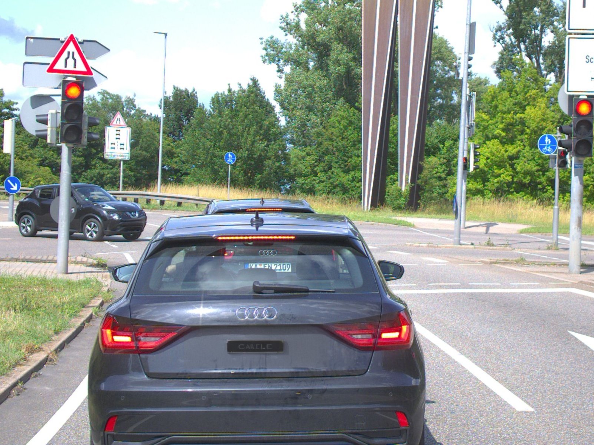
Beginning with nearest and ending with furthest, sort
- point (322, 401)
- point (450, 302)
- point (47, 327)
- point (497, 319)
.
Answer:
point (322, 401)
point (47, 327)
point (497, 319)
point (450, 302)

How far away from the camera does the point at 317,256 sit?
21.9 feet

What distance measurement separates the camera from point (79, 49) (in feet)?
74.2

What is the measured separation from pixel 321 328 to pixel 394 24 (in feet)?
197

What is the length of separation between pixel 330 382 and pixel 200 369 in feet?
2.06

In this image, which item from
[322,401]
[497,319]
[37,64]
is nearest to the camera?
[322,401]

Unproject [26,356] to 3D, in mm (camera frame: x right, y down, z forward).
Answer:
(-2297, 1130, 10837)

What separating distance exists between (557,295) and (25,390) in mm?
10717

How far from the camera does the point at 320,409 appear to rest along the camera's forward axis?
607 cm

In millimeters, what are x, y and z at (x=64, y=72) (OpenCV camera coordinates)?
(-4107, -2626, 22466)

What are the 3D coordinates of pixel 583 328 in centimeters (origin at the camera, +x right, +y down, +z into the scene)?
(324, 120, 1437)

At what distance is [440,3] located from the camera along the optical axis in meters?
63.8

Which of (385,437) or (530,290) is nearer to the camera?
(385,437)

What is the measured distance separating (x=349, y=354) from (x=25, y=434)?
9.89ft

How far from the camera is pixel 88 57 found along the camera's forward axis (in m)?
22.6

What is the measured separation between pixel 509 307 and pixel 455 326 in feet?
8.61

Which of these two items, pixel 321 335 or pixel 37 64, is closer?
pixel 321 335

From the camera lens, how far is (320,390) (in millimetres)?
6065

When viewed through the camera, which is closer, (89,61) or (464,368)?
(464,368)

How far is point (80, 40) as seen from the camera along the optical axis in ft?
74.1

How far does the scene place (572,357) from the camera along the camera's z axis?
12068 mm

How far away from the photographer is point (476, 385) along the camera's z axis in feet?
33.6

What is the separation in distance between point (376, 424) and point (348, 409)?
0.15 meters
